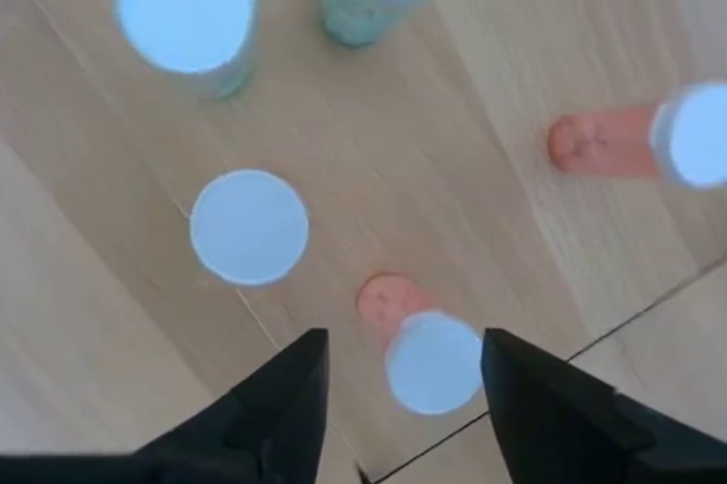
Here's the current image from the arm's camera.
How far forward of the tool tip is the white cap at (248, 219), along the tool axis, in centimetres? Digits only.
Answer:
0.8
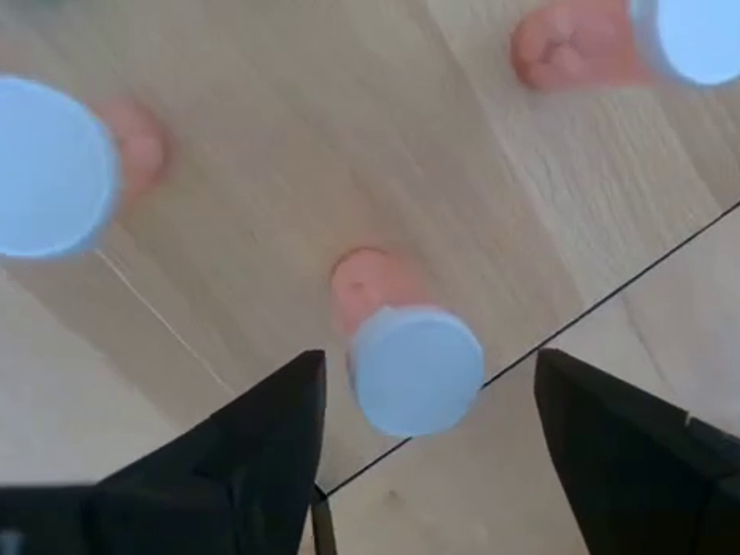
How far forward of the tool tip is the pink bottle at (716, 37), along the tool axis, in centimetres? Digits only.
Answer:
1.1
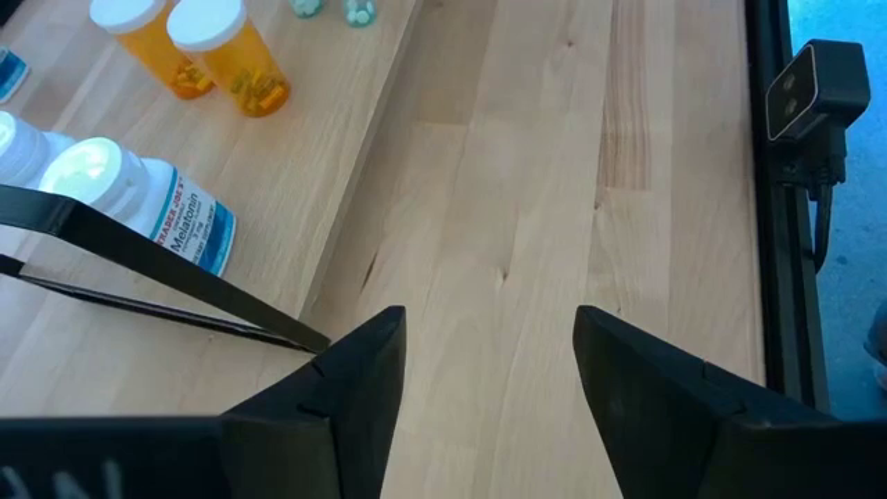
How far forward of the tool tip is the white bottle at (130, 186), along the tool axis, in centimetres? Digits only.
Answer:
9.9
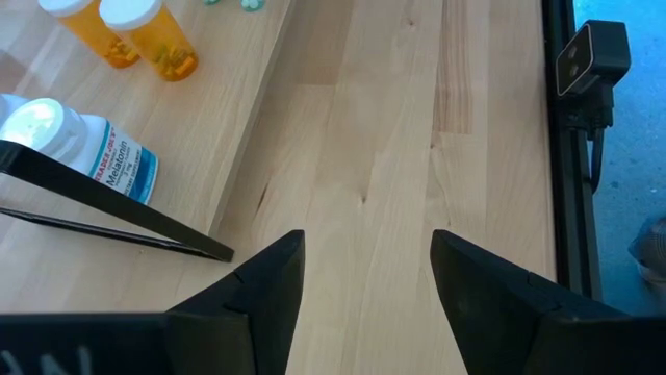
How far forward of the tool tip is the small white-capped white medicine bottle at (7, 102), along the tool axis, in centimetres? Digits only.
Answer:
12.5
